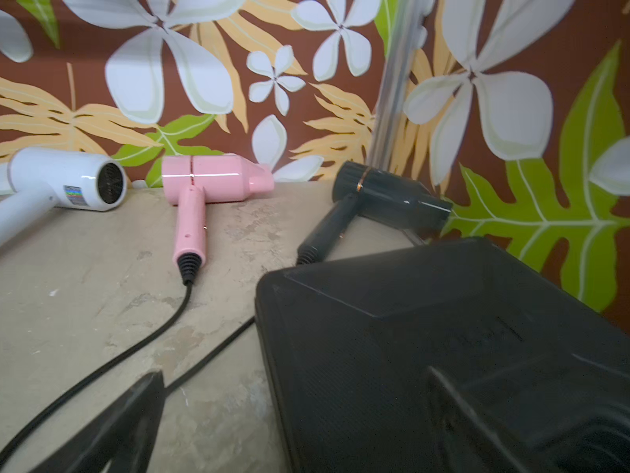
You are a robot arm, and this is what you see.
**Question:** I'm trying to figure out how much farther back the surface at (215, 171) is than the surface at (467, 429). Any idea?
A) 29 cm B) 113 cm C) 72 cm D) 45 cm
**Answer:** A

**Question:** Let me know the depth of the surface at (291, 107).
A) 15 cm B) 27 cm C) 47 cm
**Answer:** C

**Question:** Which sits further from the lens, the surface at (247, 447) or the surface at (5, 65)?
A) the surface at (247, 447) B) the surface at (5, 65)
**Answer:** B

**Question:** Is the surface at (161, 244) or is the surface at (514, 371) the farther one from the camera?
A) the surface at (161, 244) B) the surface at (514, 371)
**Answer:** A

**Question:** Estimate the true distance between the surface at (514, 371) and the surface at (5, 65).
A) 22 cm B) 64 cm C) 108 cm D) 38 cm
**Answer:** B

